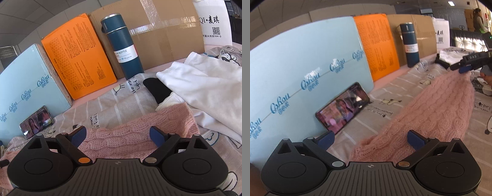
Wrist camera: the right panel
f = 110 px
**Question:** For my depth test, please say which of the light blue box at [303, 64] and the phone at [342, 110] is the farther object.
**Answer:** phone

**Question:** need distance the light blue box at [303, 64] to the printed bedsheet at [401, 84]
Report lengths in metres. Number only.
**Answer:** 0.308

**Question:** How about the phone at [342, 110], does it exceed 0.13 metres across? Return a boolean.
**Answer:** false

